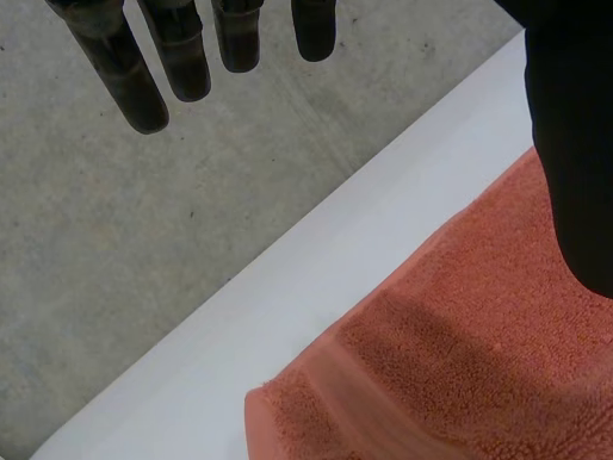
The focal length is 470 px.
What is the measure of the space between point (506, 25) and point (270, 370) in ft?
2.195

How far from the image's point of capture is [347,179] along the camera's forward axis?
67.4cm

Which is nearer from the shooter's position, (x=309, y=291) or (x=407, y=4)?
(x=309, y=291)

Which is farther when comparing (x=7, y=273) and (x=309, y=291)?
(x=7, y=273)

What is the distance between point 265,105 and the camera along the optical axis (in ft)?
2.073

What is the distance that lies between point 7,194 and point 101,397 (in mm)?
266

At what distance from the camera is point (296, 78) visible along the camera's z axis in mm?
641

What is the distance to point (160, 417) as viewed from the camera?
412 millimetres

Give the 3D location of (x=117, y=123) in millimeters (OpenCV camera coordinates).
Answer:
(-230, -130, 583)

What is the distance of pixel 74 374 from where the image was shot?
59.6 cm

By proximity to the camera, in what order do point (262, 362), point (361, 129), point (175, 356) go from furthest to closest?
1. point (361, 129)
2. point (175, 356)
3. point (262, 362)

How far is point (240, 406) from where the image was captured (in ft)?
1.098

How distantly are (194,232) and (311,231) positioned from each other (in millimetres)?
162

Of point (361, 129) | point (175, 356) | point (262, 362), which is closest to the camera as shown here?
point (262, 362)

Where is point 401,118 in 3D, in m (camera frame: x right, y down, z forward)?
(0.141, -0.165, 0.690)

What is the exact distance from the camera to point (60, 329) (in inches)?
23.10

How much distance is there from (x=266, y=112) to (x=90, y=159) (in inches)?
8.93

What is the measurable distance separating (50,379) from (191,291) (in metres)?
0.198

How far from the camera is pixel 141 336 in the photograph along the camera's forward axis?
0.614 meters

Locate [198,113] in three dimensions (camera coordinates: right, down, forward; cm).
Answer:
(-13.8, -14.9, 60.9)

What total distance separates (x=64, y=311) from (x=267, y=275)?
261mm

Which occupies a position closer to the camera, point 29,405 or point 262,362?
point 262,362

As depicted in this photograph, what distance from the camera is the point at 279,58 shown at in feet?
2.073
